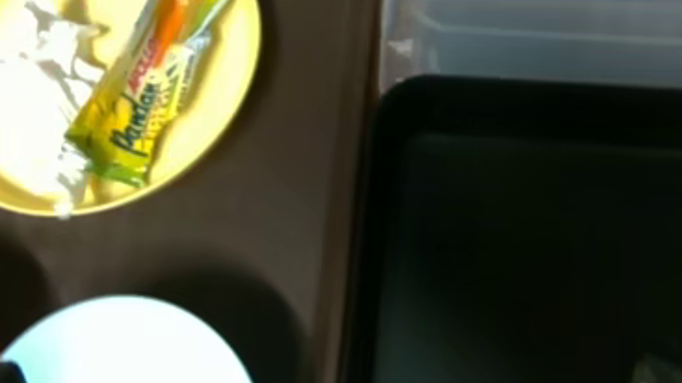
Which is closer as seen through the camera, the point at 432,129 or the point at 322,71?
the point at 432,129

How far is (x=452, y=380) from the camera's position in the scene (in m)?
0.258

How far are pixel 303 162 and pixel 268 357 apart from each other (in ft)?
0.311

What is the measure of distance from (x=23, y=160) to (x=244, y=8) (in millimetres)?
137

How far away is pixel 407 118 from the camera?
285mm

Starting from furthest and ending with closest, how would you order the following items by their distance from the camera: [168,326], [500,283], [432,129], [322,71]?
[322,71] > [432,129] > [500,283] > [168,326]

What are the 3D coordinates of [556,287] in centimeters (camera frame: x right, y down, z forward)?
(9.4, 4.2, 26.8)

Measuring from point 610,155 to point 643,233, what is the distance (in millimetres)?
39

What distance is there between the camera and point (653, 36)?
239 mm

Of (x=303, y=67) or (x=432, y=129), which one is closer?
(x=432, y=129)

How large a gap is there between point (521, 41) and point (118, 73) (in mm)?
191

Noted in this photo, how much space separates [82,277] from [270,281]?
9.3 cm

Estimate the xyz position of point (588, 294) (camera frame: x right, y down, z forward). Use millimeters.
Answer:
(107, 45, 266)

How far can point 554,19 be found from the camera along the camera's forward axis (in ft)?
0.766

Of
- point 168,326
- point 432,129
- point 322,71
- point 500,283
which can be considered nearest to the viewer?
point 168,326

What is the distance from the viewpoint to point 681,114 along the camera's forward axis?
0.874 ft

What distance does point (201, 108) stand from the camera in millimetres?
307

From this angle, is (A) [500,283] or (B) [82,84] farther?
(B) [82,84]

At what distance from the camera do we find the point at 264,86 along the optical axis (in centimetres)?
31.6

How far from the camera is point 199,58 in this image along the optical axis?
31.8cm

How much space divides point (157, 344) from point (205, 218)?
0.224 ft

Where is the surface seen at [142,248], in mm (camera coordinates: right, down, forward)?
(-97, 28, 289)

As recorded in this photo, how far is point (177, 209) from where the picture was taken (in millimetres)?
295
